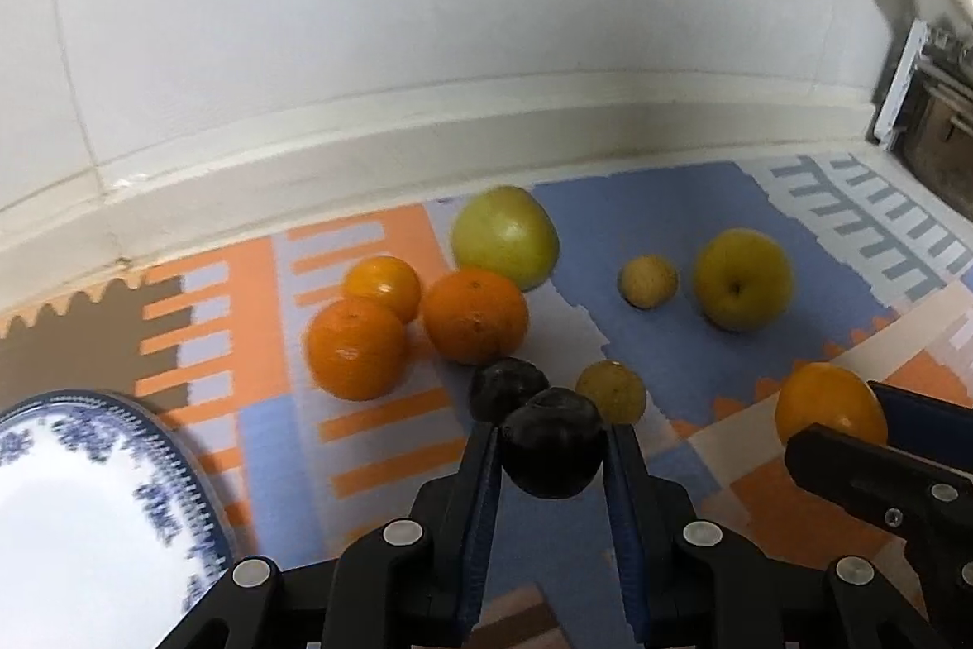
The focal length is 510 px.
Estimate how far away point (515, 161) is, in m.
0.32
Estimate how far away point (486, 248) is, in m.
0.21
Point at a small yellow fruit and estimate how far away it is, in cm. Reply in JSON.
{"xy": [646, 283], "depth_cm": 23.1}
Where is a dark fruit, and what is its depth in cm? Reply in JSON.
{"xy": [550, 443], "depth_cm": 11.5}
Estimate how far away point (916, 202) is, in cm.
39.5
